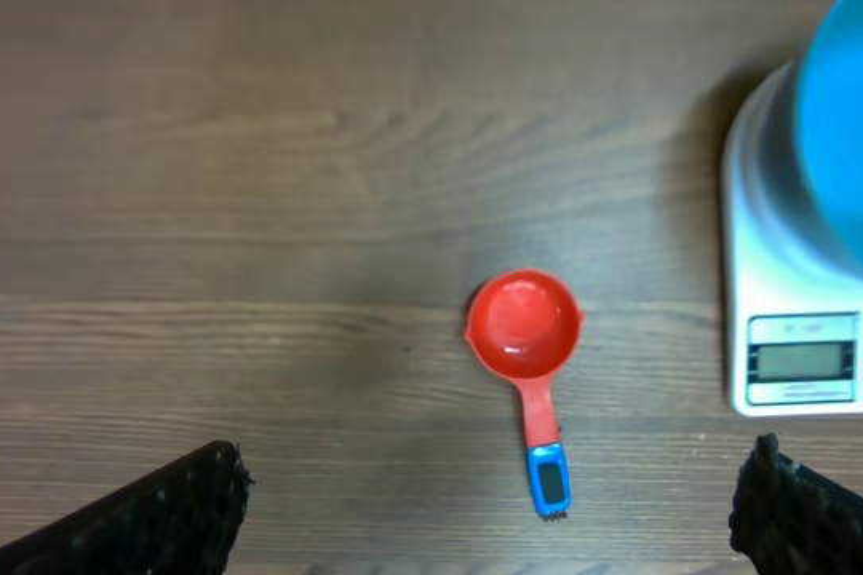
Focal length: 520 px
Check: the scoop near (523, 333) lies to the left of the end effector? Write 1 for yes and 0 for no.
0
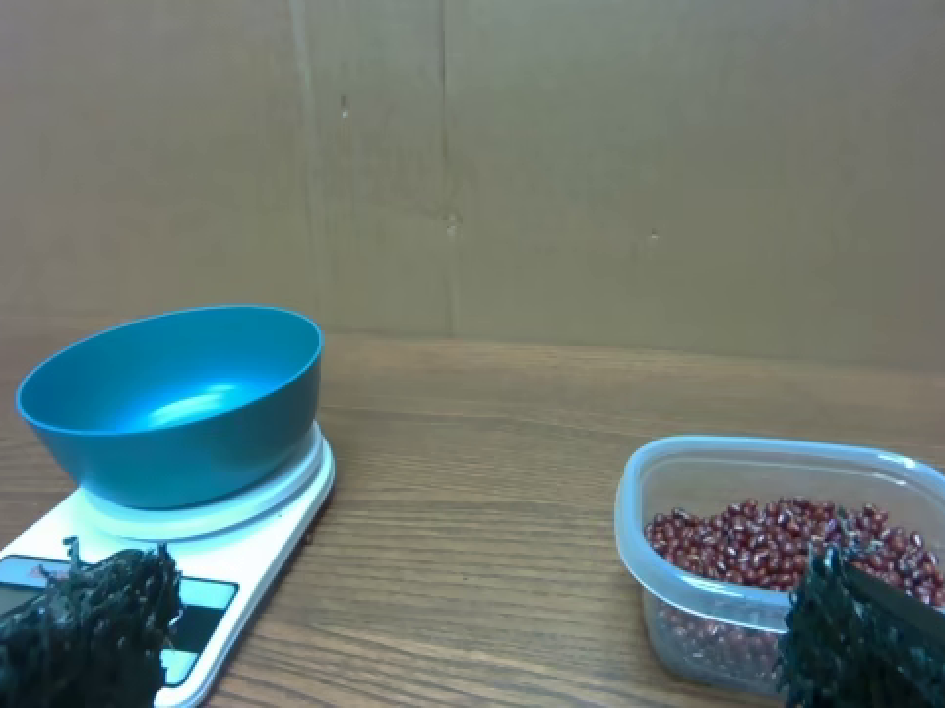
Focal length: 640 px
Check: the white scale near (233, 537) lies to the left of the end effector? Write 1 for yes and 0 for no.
1
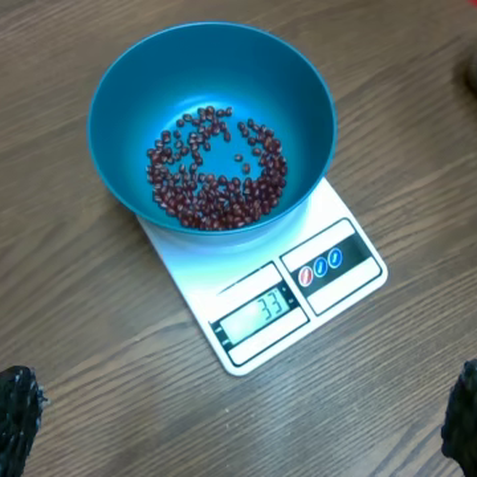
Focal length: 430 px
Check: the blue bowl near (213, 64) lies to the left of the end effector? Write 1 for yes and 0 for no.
1
